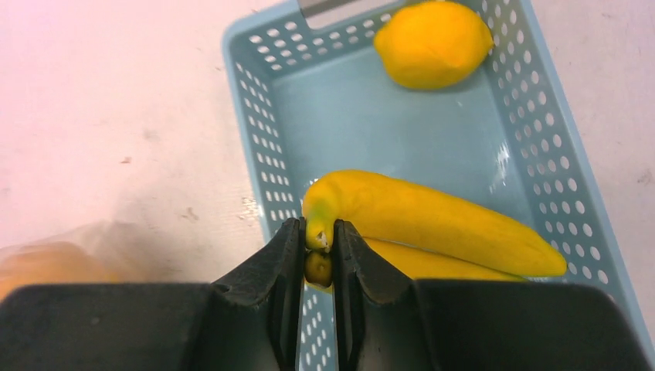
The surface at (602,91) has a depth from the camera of 10.8 inches.
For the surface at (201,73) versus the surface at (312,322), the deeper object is the surface at (201,73).
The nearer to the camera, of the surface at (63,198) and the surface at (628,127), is the surface at (628,127).
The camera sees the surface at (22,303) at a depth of 1.3 inches.
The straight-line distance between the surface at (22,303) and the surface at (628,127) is 14.5 inches.
